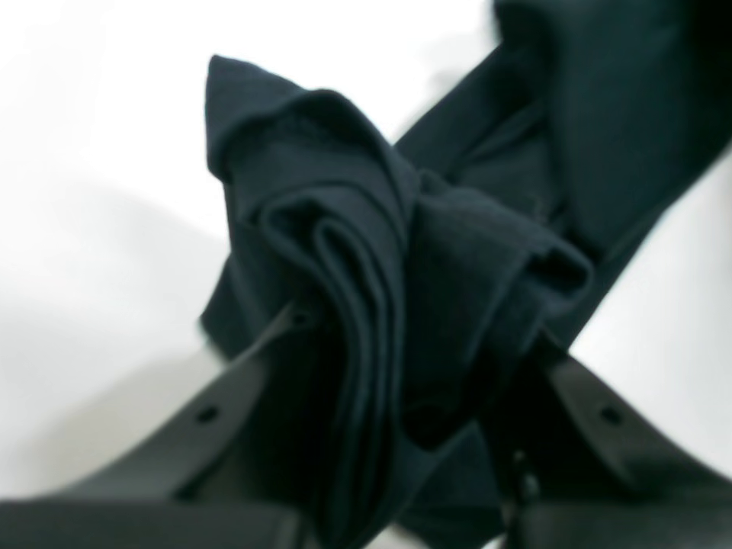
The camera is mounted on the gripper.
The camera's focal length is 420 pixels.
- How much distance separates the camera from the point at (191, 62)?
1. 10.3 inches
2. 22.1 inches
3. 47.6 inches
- 1.
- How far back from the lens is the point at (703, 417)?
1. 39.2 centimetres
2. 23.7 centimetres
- 2.
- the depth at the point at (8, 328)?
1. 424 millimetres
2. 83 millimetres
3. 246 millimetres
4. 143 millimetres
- 3.
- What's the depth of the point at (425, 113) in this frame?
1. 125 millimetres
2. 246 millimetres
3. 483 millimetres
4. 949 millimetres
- 2.
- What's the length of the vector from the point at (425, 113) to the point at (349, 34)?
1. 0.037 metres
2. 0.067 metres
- 2.
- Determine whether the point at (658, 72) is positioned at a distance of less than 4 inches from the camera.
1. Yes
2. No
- 2.
